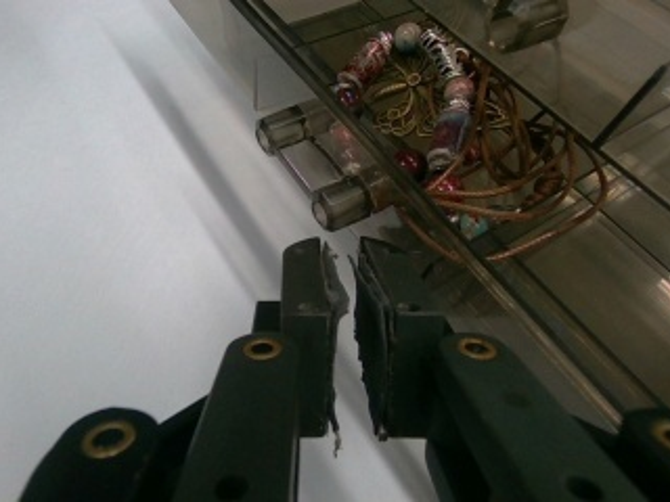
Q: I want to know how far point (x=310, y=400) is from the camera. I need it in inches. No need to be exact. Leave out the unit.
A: 3
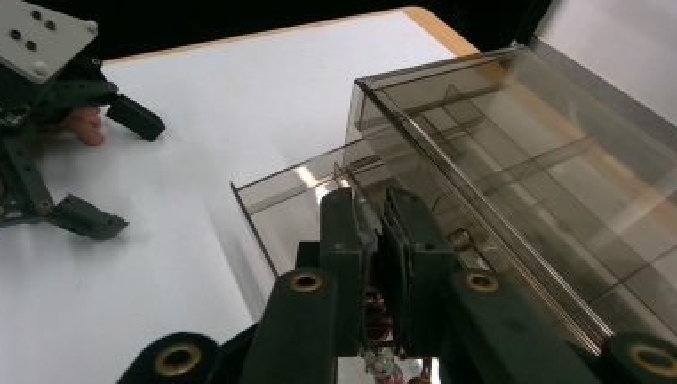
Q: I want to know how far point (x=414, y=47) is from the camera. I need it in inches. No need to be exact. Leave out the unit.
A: 18
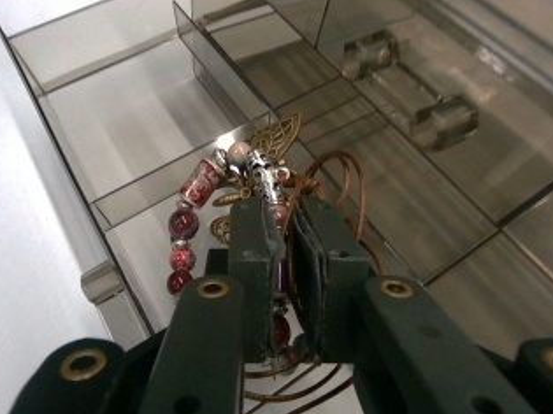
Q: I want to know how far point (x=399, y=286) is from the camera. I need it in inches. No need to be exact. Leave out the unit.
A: 3
